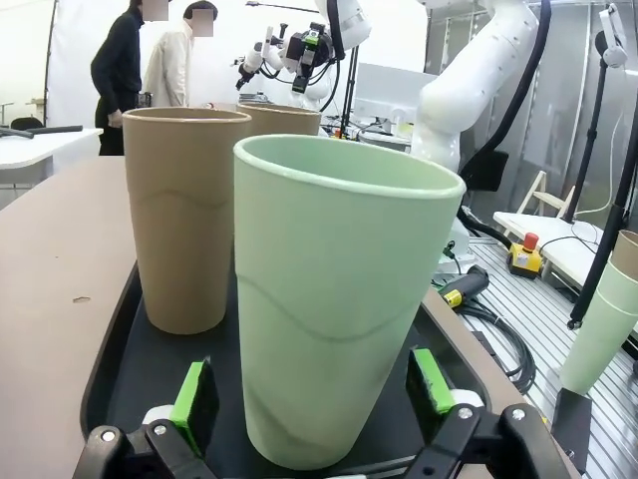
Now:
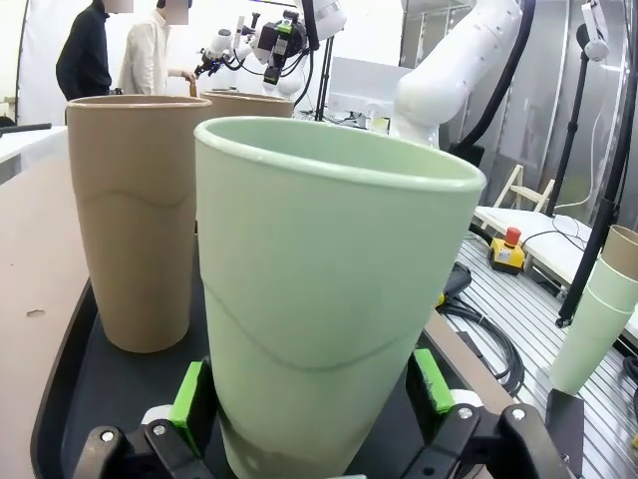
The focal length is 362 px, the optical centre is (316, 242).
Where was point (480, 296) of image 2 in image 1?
[497, 299]
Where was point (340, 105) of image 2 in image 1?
[366, 110]
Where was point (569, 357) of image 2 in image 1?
[578, 358]
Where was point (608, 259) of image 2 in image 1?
[616, 263]
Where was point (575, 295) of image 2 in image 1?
[586, 298]
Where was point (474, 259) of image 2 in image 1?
[493, 264]
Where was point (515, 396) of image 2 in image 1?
[526, 394]
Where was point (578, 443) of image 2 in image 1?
[584, 440]
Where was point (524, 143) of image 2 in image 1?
[549, 148]
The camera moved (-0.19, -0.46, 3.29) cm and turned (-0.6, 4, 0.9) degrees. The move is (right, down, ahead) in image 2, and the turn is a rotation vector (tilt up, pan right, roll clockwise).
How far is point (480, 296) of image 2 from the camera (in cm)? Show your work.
Same point in image 1: (497, 299)
Lens distortion: too large to triangulate
Depth: about 66.0 cm
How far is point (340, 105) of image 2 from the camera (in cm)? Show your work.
Same point in image 1: (366, 110)
Lens distortion: too large to triangulate
Depth: about 223.3 cm
